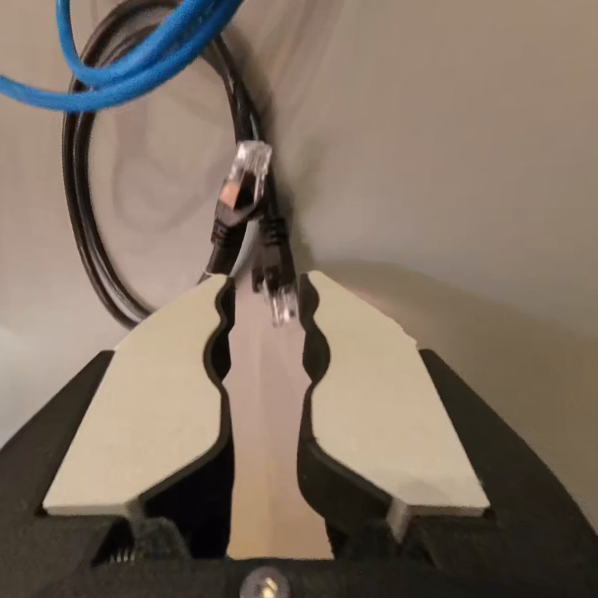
pixel [216, 528] camera distance: 19.8 centimeters
camera-to-pixel [117, 331] distance: 23.8 centimeters
sensor-to-pixel [233, 170] distance: 14.3 centimeters
pixel [256, 373] z distance from camera: 17.8 centimeters
line length pixel [233, 170] to pixel [117, 331]: 14.5 centimeters
measured depth of pixel [258, 271]: 15.3 centimeters
pixel [257, 191] distance from pixel [256, 373]: 7.9 centimeters
